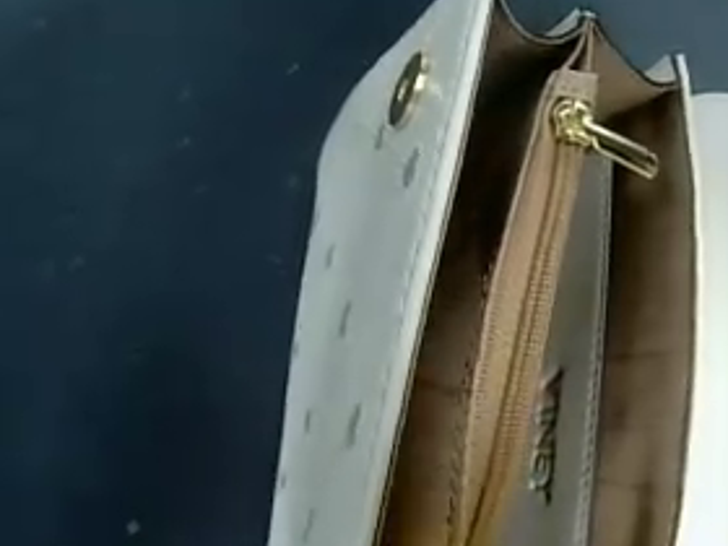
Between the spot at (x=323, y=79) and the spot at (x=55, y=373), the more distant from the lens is the spot at (x=323, y=79).
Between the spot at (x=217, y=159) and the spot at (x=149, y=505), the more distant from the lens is the spot at (x=217, y=159).
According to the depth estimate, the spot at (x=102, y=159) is 19 cm from the camera.
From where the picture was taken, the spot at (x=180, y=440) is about 18 cm away.
